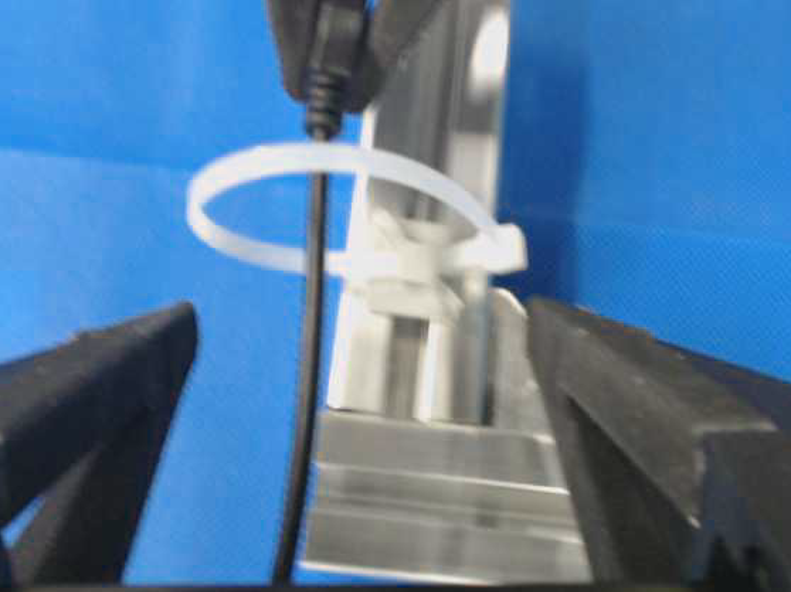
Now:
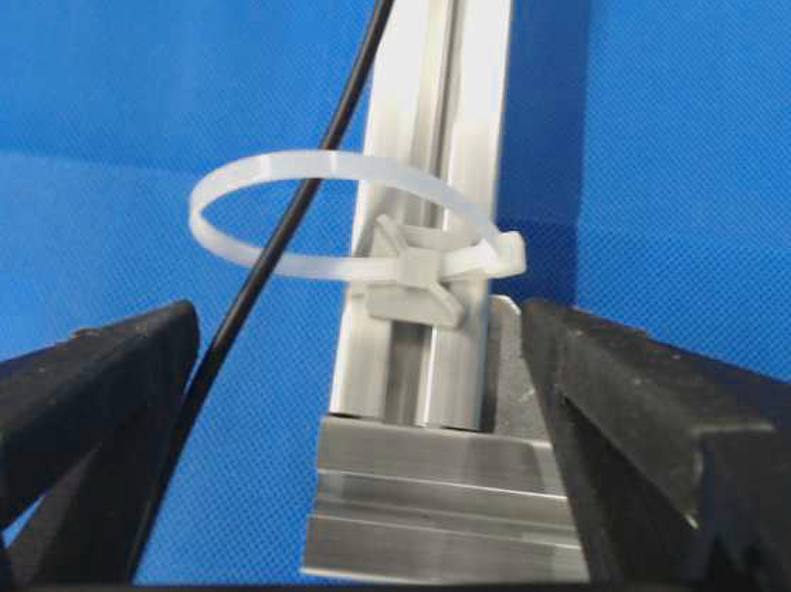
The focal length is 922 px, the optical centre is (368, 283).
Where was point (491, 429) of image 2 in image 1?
[491, 423]
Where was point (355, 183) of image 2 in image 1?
[353, 177]
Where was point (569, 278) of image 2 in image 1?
[569, 274]
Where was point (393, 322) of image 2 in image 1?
[393, 316]
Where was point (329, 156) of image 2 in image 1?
[328, 151]
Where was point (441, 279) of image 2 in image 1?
[441, 274]
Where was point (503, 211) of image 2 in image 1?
[504, 207]
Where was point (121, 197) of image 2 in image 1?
[120, 194]
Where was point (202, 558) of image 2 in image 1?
[201, 555]
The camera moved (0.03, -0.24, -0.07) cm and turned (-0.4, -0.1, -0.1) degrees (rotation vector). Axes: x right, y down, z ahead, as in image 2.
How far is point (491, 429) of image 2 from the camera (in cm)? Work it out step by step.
In image 1: (491, 423)
Lens distortion: small
With the camera's turn undone = (491, 423) rotated by (0.4, 0.1, 0.1) degrees = (492, 417)
Disparity in y = 417 - 429 = -12 px
Pixels from centre = 417 - 283 = 134 px
Depth = (focal length · move down - pixels from centre · move ahead) / disparity = (922 · (-0.24) - 134 · (-0.07)) / (-12) = (-221.28 - (-9.38)) / (-12) = -211.9 / (-12) = 17.7 cm
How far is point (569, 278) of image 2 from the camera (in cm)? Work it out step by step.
In image 1: (569, 274)
Lens distortion: small
With the camera's turn undone = (569, 274) rotated by (0.4, 0.1, 0.1) degrees = (571, 268)
Disparity in y = 268 - 278 = -10 px
Pixels from centre = 268 - 283 = -15 px
Depth = (focal length · move down - pixels from centre · move ahead) / disparity = (922 · (-0.24) - (-15) · (-0.07)) / (-10) = (-221.28 - 1.05) / (-10) = -222.33 / (-10) = 22.2 cm
